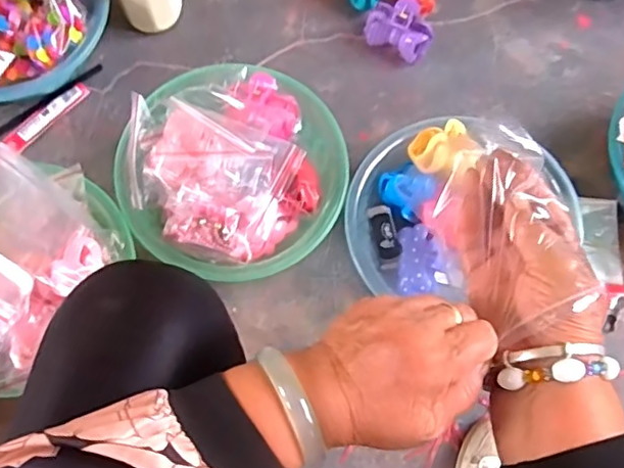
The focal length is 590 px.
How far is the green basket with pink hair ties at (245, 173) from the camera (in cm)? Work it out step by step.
Edge pixels: (114, 173), (349, 173)
Actual span: about 25.1 cm
Span in pixels = 349 - 114 = 235 px
Depth = focal length * actual span / span in pixels = 590 * 25.1 / 235 = 63.0 cm
